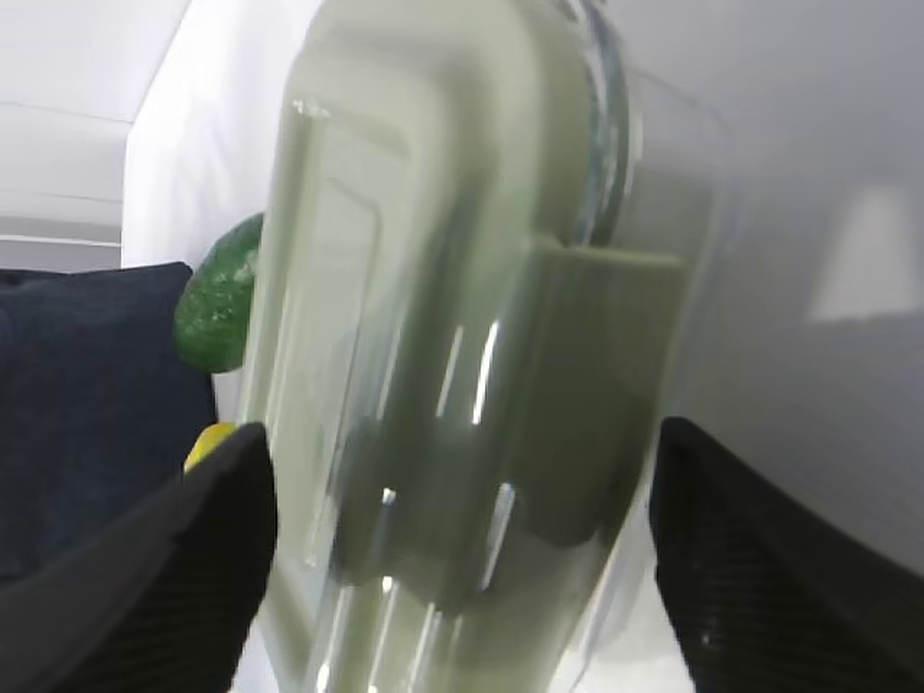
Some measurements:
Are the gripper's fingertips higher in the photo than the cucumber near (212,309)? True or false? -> false
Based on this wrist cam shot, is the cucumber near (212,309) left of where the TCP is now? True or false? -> true
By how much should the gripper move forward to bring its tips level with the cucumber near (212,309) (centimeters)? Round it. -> 19
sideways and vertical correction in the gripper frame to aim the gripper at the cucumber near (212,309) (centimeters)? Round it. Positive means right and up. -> -11, -5
